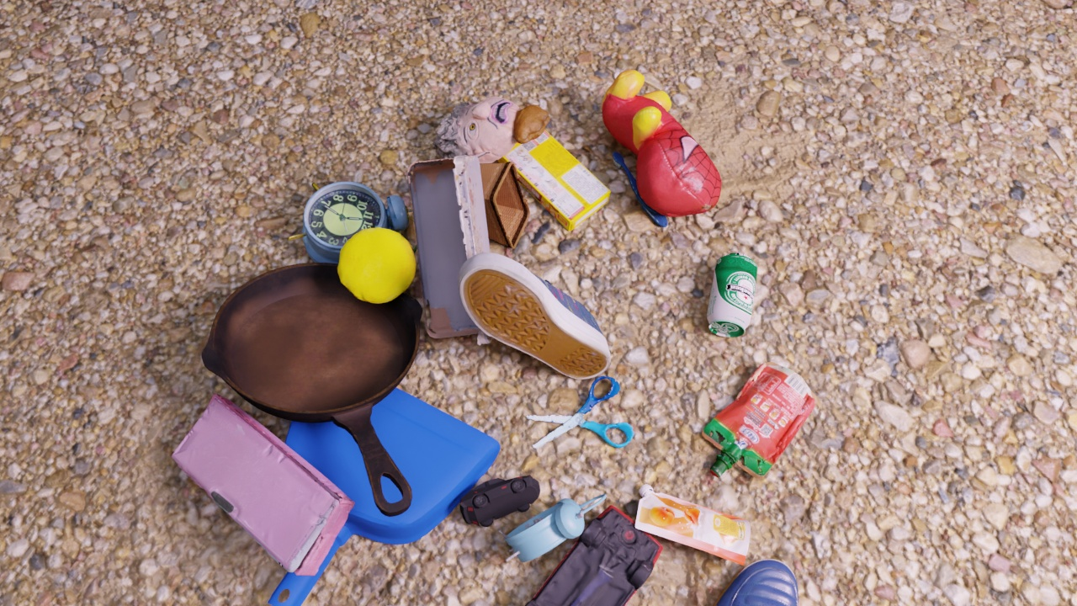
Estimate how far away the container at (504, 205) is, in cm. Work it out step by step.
Edge pixels: (500, 162), (511, 248)
Actual span ≈ 11.1 cm
Apparent span = √((511 - 500)² + (248 - 162)²) = 87 px
Focal length ≈ 770 px
Depth = focal length × actual span / apparent span = 770 × 11.1 / 87 = 98.2 cm
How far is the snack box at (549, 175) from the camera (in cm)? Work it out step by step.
Edge pixels: (515, 144), (588, 217)
Actual span ≈ 14.1 cm
Apparent span = √((588 - 515)² + (217 - 144)²) = 103 px
Depth = focal length × actual span / apparent span = 770 × 14.1 / 103 = 105.4 cm
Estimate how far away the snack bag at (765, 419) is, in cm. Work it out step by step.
Edge pixels: (797, 373), (715, 475)
Actual span ≈ 15.3 cm
Apparent span = √((797 - 715)² + (475 - 373)²) = 131 px
Depth = focal length × actual span / apparent span = 770 × 15.3 / 131 = 89.9 cm
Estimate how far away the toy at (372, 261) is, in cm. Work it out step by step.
Edge pixels: (337, 265), (416, 265)
Actual span ≈ 9.4 cm
Apparent span = 416 - 337 = 79 px
Depth = focal length × actual span / apparent span = 770 × 9.4 / 79 = 91.6 cm
